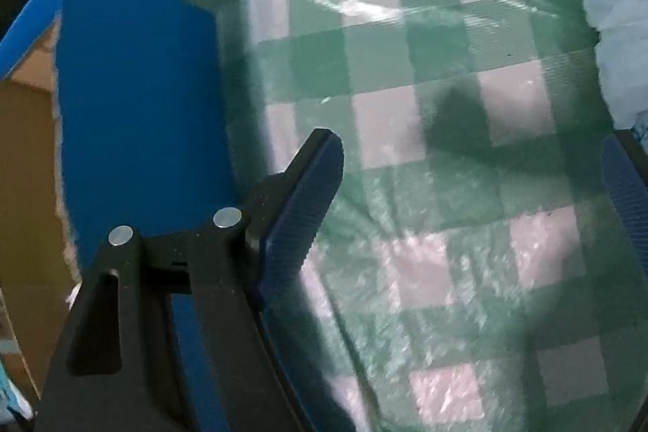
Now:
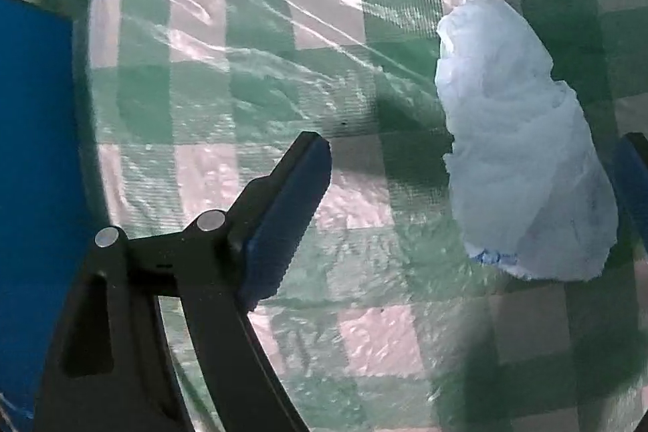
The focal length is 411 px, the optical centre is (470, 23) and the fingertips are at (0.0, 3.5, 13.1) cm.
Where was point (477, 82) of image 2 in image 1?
out of view
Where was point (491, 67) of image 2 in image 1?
out of view
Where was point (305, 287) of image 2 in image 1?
[477, 203]
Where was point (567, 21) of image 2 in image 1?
out of view
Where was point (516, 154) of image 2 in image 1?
out of view
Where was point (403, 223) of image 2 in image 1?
[562, 123]
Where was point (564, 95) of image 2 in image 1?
out of view
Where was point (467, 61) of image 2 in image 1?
out of view
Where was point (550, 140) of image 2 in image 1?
out of view
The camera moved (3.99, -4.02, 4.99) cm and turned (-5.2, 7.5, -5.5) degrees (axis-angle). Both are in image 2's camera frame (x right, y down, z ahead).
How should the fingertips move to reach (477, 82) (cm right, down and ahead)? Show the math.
Match in image 1: out of view, so can't triangulate
Depth by eye ~ 11.7 cm
Right of the camera = (x - centre x) * depth / focal length = (477 - 470) * 11.7 / 411 = 0.2 cm
Down from the camera = (y - centre y) * depth / focal length = (82 - 23) * 11.7 / 411 = 1.7 cm
Offset = (right, down, depth) - fingertips = (0.2, 1.7, 11.7) - (0.0, 3.5, 13.1) = (0.2, -1.8, -1.4) cm
Is that point where the fingertips would close? no
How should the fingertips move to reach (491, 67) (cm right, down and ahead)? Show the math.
Match in image 1: out of view, so can't triangulate
Depth by eye ~ 11.9 cm
Right of the camera = (x - centre x) * depth / focal length = (491 - 470) * 11.9 / 411 = 0.6 cm
Down from the camera = (y - centre y) * depth / focal length = (67 - 23) * 11.9 / 411 = 1.3 cm
Offset = (right, down, depth) - fingertips = (0.6, 1.3, 11.9) - (0.0, 3.5, 13.1) = (0.6, -2.2, -1.2) cm
Is that point where the fingertips would close? no
